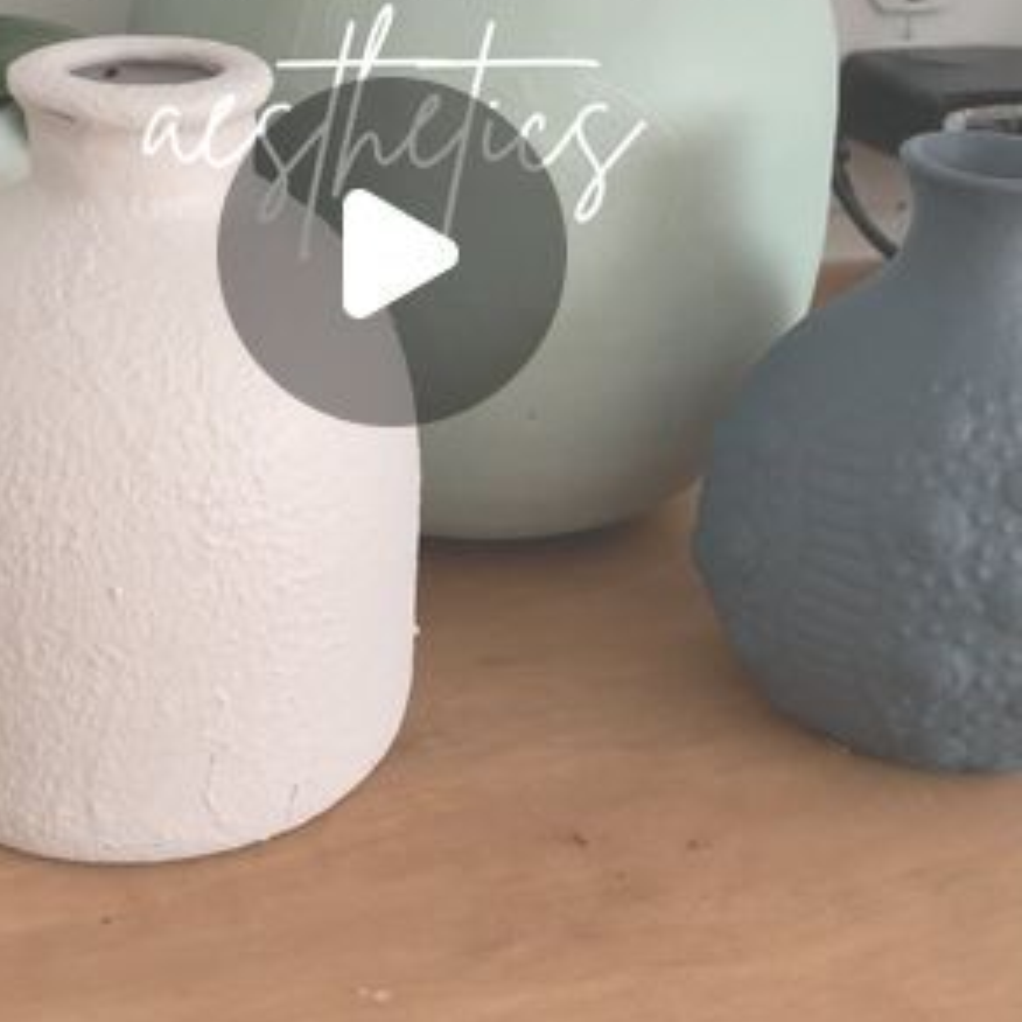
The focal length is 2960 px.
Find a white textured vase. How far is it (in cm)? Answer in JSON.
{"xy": [124, 502], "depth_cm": 70.0}
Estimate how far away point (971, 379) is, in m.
0.751
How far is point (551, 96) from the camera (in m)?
0.788
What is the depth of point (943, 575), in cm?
74.5
